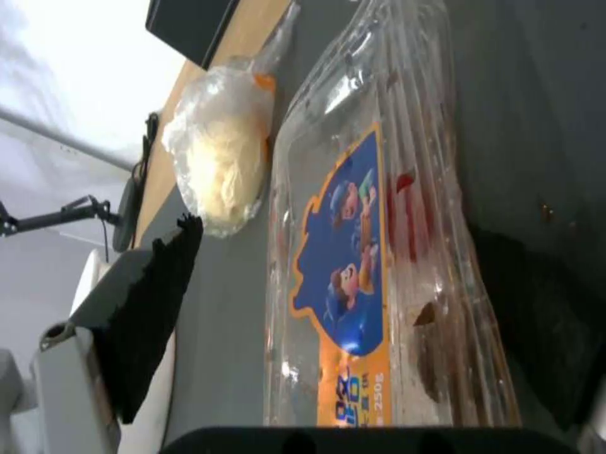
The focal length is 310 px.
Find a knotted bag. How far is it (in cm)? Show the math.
Position in the image: (218, 171)
Edges: (177, 105), (272, 123)
Size in the image = √((272 - 177)² + (123 - 105)²) = 97 px
Actual size ≈ 8.2 cm
Distance = focal length × actual size / size in the image = 310 × 8.2 / 97 = 26.2 cm
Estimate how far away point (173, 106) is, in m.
0.654
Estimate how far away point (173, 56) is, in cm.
67.4
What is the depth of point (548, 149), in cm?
11.1
